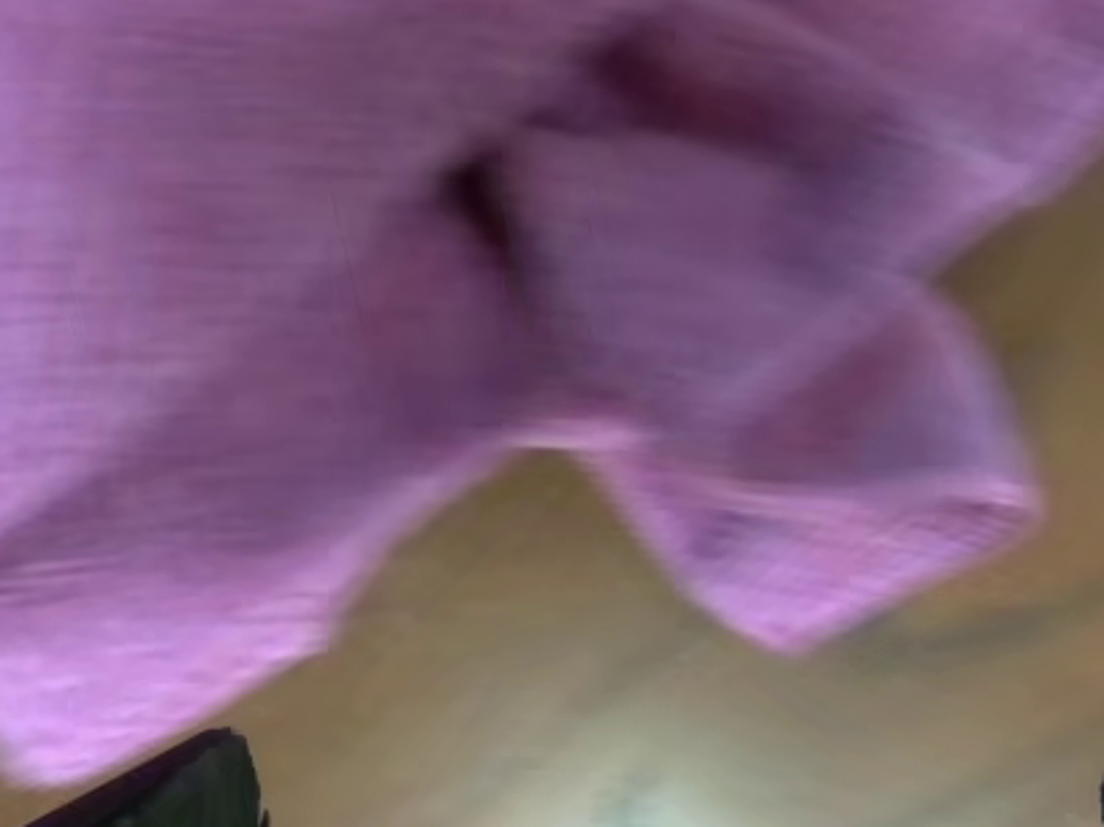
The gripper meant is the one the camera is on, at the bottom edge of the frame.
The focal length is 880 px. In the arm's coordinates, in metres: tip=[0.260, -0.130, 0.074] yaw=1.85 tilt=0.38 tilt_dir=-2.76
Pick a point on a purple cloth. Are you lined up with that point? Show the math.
Purple cloth: pixel (275, 248)
Spot straight below the gripper: (687, 622)
Error right in the picture ≈ -0.060 m
Error up in the picture ≈ 0.066 m
Picture right, in the arm's axes = (cos(yaw), sin(yaw)) = (cos(1.85), sin(1.85)) = (-0.276, 0.961)
Picture up, in the arm's axes = (-sin(yaw), cos(yaw)) = (-0.961, -0.276)
Move = error right × picture right + error up × picture up = -0.060 × (-0.276, 0.961) + 0.066 × (-0.961, -0.276) = (-0.047, -0.076) m
Goal = tip + move = (0.260, -0.130) + (-0.047, -0.076) = (0.213, -0.206) m
Distance to move = √((-0.047)² + (-0.076)²) = 0.089 m
Lined up (within 0.02 m)? 0.089 ≥ 0.02, so no
